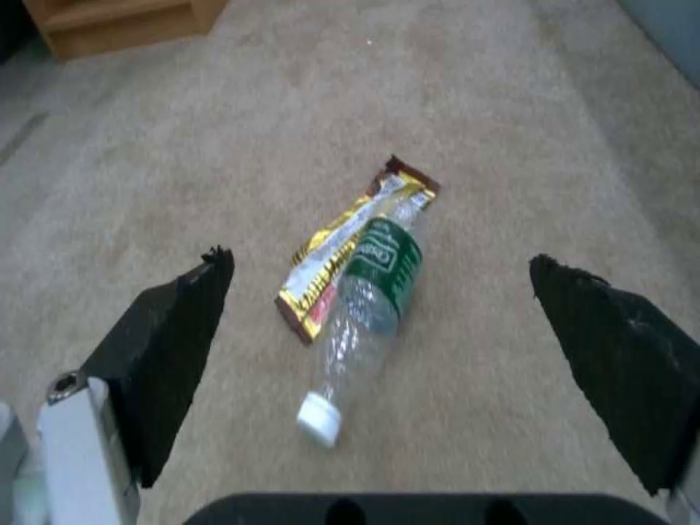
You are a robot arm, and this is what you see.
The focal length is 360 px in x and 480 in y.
1. What's the camera depth reading for point [489, 361]?
~11.8 inches.
2. Would you say point [494, 181] or point [537, 342] is farther from the camera?
Point [494, 181].
3. what's the real distance point [494, 181] to point [537, 342]
~6.5 inches.
4. Which one's further back, point [251, 213] or point [567, 418]?
Point [251, 213].
